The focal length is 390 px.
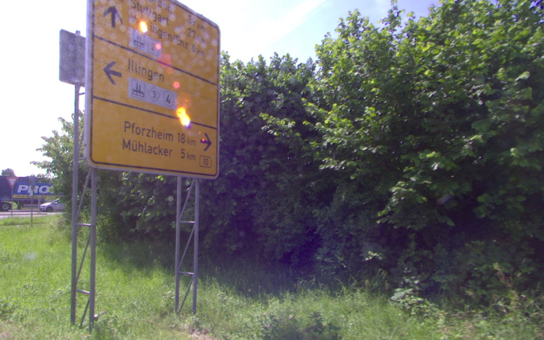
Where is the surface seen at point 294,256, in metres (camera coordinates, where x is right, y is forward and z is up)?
(0.43, 7.91, -1.66)

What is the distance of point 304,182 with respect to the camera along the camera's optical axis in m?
8.62

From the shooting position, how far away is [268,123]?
378 inches

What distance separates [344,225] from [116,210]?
23.1 feet

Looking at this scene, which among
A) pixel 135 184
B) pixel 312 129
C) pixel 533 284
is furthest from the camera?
pixel 135 184

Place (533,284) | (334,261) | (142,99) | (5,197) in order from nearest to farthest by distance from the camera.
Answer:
(142,99) < (533,284) < (334,261) < (5,197)

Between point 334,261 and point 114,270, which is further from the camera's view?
point 114,270

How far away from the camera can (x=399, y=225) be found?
7046mm

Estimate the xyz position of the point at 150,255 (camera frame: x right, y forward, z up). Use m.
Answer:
(-3.11, 9.70, -2.10)

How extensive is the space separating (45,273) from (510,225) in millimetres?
8613

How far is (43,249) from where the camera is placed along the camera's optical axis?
1052 centimetres

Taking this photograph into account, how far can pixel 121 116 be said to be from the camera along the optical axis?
4876mm

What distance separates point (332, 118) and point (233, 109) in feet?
7.06

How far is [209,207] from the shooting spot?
27.0 feet

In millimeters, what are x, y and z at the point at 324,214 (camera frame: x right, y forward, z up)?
(1032, 7985, -857)

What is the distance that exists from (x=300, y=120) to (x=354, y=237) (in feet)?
8.74

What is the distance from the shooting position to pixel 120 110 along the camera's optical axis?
4877 mm

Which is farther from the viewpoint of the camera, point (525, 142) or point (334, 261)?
point (334, 261)

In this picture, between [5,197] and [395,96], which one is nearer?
[395,96]

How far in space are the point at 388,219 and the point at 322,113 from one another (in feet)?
7.75

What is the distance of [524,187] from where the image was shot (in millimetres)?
5878

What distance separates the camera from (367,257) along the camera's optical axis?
6749 millimetres

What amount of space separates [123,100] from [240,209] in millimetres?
4125
